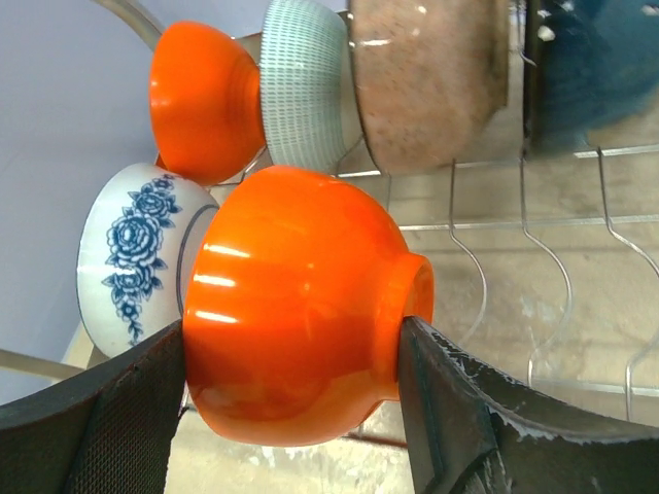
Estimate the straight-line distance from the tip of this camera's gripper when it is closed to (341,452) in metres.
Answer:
0.156

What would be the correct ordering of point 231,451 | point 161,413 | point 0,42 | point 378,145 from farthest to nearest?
point 0,42
point 231,451
point 378,145
point 161,413

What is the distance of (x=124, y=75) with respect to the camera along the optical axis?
0.457 metres

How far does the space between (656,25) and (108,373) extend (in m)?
0.214

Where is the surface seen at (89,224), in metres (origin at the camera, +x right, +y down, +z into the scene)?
(-0.117, -0.011, 0.213)

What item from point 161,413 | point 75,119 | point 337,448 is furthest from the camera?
point 75,119

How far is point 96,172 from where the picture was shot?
43.9cm

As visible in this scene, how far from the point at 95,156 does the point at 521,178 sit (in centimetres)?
39.2

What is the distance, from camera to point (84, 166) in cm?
42.9

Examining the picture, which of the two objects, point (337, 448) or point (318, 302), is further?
point (337, 448)

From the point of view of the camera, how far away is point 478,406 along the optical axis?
0.080 metres

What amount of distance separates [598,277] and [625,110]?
104mm

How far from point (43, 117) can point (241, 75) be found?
0.228 metres

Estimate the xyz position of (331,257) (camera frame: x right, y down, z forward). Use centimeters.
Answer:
(0.0, 0.3, 13.7)

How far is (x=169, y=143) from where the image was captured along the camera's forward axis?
273 millimetres

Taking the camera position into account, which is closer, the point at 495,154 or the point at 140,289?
the point at 140,289

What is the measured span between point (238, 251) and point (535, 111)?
14.4 centimetres

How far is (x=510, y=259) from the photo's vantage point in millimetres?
275

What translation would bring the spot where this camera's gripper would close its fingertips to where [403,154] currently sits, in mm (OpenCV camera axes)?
(46, -72, 72)

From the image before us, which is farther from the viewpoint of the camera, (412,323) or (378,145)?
(378,145)

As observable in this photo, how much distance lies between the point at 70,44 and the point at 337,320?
42.1 cm

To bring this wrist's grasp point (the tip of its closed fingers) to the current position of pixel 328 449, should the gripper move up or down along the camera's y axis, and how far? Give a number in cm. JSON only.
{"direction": "down", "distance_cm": 9.8}

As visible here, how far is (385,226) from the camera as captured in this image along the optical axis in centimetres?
15.6

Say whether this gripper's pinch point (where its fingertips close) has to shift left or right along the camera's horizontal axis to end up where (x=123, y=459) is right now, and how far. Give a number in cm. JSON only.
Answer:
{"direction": "left", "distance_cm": 3.4}

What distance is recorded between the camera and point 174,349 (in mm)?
126

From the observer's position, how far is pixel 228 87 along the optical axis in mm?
274

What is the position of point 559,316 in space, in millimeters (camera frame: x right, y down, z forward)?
(131, 40, 251)
